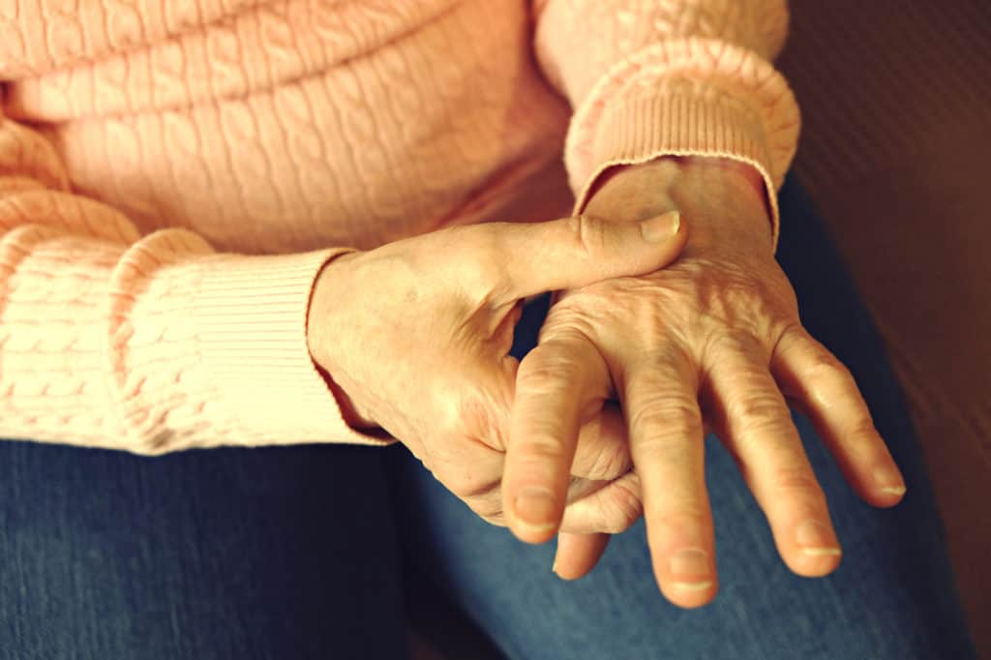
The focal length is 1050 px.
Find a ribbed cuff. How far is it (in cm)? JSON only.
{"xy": [679, 136], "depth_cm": 42.4}
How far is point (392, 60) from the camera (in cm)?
47.4
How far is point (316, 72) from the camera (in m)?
0.465
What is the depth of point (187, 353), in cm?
41.3
